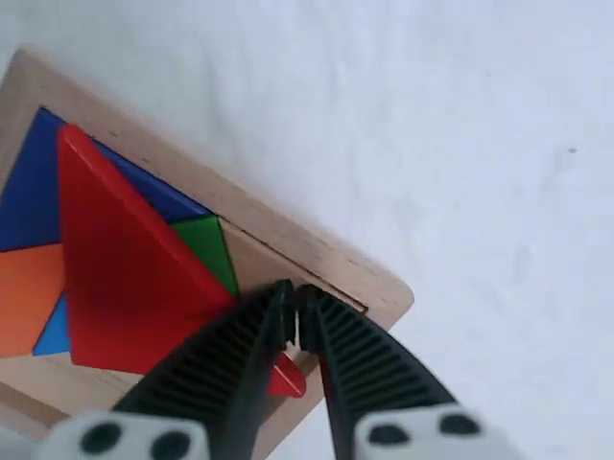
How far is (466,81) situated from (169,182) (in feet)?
0.269

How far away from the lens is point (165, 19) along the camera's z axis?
0.107m

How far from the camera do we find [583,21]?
102 millimetres

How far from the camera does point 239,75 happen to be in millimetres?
112

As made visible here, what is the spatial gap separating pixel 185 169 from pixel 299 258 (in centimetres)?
4.1

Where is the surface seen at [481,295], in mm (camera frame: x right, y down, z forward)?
(55, 22, 135)

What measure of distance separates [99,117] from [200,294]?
5.5 cm

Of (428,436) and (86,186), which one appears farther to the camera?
(86,186)

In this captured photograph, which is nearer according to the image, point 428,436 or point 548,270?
point 428,436

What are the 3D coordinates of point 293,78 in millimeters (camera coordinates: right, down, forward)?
(-2, -37, 111)

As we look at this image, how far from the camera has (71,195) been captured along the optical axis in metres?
0.117

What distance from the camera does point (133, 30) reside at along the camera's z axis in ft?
0.356

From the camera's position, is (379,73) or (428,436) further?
(379,73)

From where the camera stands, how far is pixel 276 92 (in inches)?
4.44

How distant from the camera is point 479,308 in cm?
13.7

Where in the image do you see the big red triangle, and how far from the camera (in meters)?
(125,278), 0.124 meters

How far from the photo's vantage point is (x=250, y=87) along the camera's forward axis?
4.44 inches

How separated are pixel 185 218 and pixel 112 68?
0.043 meters
